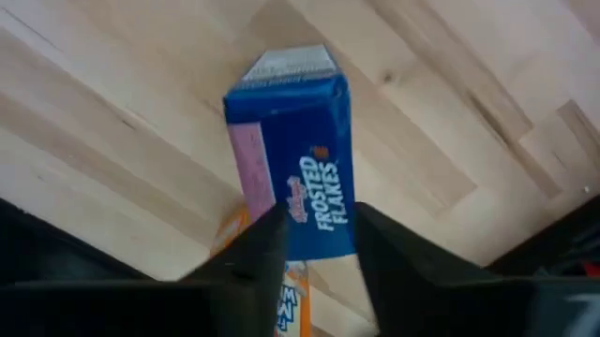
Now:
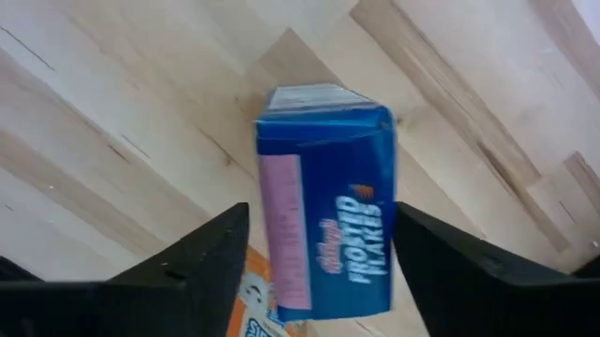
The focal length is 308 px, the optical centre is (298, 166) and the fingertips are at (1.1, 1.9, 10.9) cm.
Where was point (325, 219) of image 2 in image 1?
[291, 177]
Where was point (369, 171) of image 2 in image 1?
[326, 134]
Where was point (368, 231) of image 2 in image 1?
[328, 186]
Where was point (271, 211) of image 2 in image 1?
[244, 171]
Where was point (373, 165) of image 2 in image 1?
[329, 128]
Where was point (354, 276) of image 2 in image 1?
[320, 224]
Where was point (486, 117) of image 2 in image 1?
[478, 69]
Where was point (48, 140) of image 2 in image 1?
[64, 116]
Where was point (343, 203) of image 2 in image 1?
[303, 163]
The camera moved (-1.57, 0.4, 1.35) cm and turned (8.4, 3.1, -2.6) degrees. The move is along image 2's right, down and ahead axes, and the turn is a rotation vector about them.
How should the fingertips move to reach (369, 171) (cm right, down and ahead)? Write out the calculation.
Match in image 1: (326, 134)
Lens distortion: small
Without the rotation = (326, 134) rotated by (-8.4, -3.1, 2.6) degrees = (310, 180)
Disparity in x = 310 − 369 = -59 px
Pixels from centre = 310 − 298 = 12 px
Depth = (focal length × move right − pixels from centre × move ahead) ÷ disparity = (308 × (-1.57) − 12 × 1.35) ÷ (-59) = (-483.56 − 16.2) ÷ (-59) = -499.76 ÷ (-59) = 8.5 cm
Right of the camera = (x − centre x) × depth ÷ focal length = (369 − 298) × 8.5 ÷ 308 = 2.0 cm
Down from the camera = (y − centre y) × depth ÷ focal length = (171 − 166) × 8.5 ÷ 308 = 0.1 cm
From the fingertips = (right, down, depth) − fingertips = (2.0, 0.1, 8.5) − (1.1, 1.9, 10.9) = (0.9, -1.8, -2.4) cm
Is that point where the fingertips would close? no
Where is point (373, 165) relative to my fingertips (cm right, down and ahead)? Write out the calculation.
Match in image 1: (329, 128)
Lens distortion: small
Without the rotation = (329, 128) rotated by (-8.4, -3.1, 2.6) degrees = (313, 174)
Disparity in x = 313 − 373 = -60 px
Pixels from centre = 313 − 298 = 15 px
Depth = (focal length × move right − pixels from centre × move ahead) ÷ disparity = (308 × (-1.57) − 15 × 1.35) ÷ (-60) = (-483.56 − 20.25) ÷ (-60) = -503.81 ÷ (-60) = 8.4 cm
Right of the camera = (x − centre x) × depth ÷ focal length = (373 − 298) × 8.4 ÷ 308 = 2.0 cm
Down from the camera = (y − centre y) × depth ÷ focal length = (165 − 166) × 8.4 ÷ 308 = 0.0 cm
From the fingertips = (right, down, depth) − fingertips = (2.0, 0.0, 8.4) − (1.1, 1.9, 10.9) = (0.9, -1.9, -2.5) cm
Is that point where the fingertips would close? no
